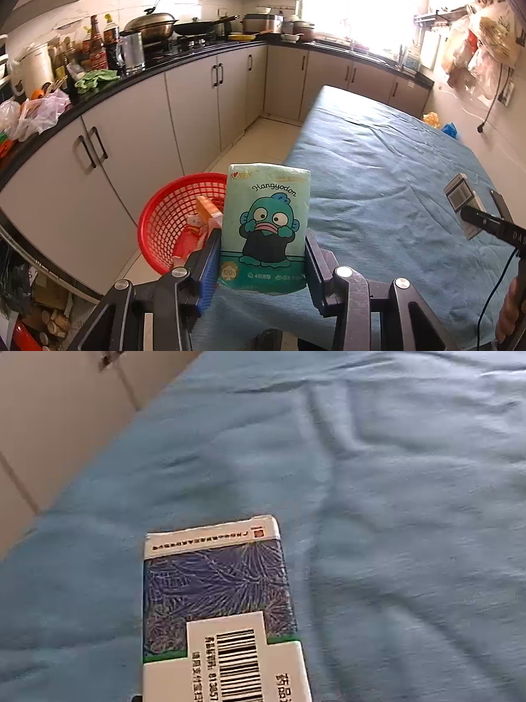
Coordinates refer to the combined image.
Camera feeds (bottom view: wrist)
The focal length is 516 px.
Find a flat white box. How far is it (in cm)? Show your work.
Position in the image: (232, 693)
Edges: (141, 689), (306, 672)
Apparent span = sqrt((306 - 141)^2 + (689 - 672)^2) = 166 px
True span ≈ 3.3 cm
Depth = focal length * true span / apparent span = 516 * 3.3 / 166 = 10.3 cm
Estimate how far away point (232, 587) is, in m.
0.12
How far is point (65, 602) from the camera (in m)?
0.29
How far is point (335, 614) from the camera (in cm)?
22.7
